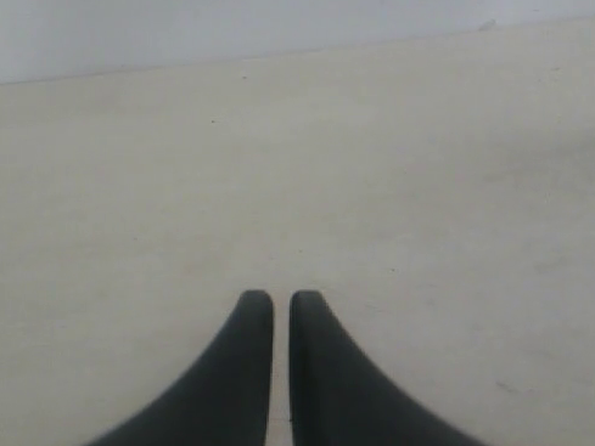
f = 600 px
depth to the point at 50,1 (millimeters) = 602
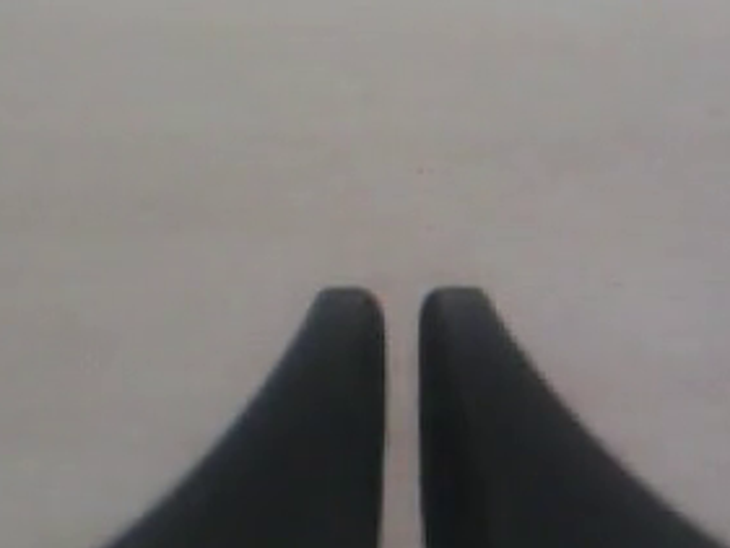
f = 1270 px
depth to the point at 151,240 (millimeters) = 419
